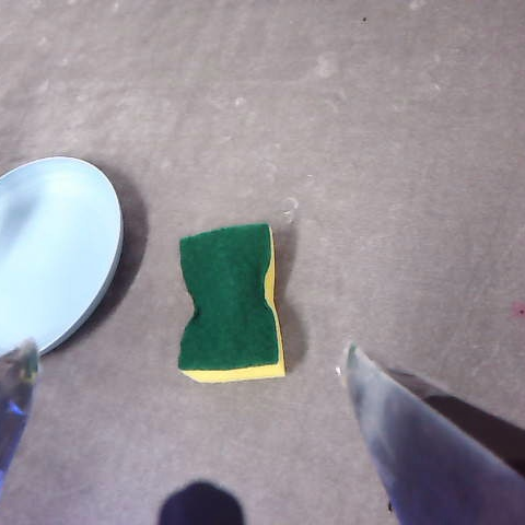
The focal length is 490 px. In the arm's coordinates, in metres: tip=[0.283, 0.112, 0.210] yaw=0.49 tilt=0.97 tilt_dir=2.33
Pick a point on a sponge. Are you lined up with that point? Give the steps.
Sponge: pixel (232, 338)
Where the gripper would land, going straight down: (310, 470)
Error right in the image ≈ -0.034 m
Error up in the image ≈ 0.072 m
Image right, in the arm's axes = (cos(yaw), sin(yaw)) = (cos(0.49), sin(0.49)) = (0.882, 0.471)
Image up, in the arm's axes = (-sin(yaw), cos(yaw)) = (-0.471, 0.882)
Move = error right · image right + error up · image up = -0.034 · (0.882, 0.471) + 0.072 · (-0.471, 0.882) = (-0.064, 0.047) m
New position = tip + move = (0.283, 0.112) + (-0.064, 0.047) = (0.219, 0.159) m
Distance to move = √((-0.064)² + 0.047²) = 0.079 m
Lined up (within 0.02 m)? 0.079 ≥ 0.02, so no
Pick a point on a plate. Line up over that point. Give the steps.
Plate: pixel (25, 265)
Where the gripper would land, going straight down: (310, 470)
Error right in the image ≈ -0.235 m
Error up in the image ≈ 0.183 m
Image right, in the arm's axes = (cos(yaw), sin(yaw)) = (cos(0.49), sin(0.49)) = (0.882, 0.471)
Image up, in the arm's axes = (-sin(yaw), cos(yaw)) = (-0.471, 0.882)
Move = error right · image right + error up · image up = -0.235 · (0.882, 0.471) + 0.183 · (-0.471, 0.882) = (-0.293, 0.051) m
New position = tip + move = (0.283, 0.112) + (-0.293, 0.051) = (-0.010, 0.163) m
Distance to move = √((-0.293)² + 0.051²) = 0.297 m
Lined up already (within 0.02 m)? 0.297 ≥ 0.02, so no
